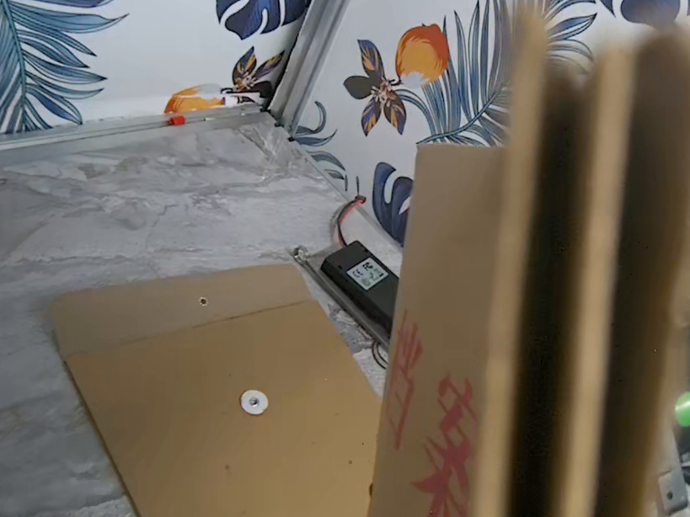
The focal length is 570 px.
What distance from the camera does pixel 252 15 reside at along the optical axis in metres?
0.806

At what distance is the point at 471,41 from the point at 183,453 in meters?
0.552

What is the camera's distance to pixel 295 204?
78.2cm

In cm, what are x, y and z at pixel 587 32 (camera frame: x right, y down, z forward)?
(28.2, -24.9, 63.4)

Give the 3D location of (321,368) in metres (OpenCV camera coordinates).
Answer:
(-0.019, 0.107, 0.612)

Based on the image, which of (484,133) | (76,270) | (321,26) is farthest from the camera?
(321,26)

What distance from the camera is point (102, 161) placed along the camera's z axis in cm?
69.4

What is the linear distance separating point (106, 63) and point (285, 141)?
0.739 ft

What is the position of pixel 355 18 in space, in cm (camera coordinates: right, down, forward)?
(2.6, -30.8, 84.3)

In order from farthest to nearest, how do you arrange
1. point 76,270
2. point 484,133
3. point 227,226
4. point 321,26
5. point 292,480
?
point 321,26
point 484,133
point 227,226
point 76,270
point 292,480

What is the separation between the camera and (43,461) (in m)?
0.466

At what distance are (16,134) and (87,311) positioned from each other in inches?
8.38

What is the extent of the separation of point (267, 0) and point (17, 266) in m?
0.427

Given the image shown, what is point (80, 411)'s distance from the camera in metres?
0.499

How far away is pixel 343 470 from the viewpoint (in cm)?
54.1

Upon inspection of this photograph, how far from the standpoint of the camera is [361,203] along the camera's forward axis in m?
0.846

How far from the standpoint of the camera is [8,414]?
1.577 feet

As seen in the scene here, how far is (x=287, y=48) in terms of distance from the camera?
90.2cm

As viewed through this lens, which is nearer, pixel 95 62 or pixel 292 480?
pixel 292 480

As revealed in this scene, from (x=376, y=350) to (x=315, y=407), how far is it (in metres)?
0.111

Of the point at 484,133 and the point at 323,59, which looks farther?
the point at 323,59

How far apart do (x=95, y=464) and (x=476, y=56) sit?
0.581 m

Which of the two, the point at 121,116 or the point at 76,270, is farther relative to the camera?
the point at 121,116
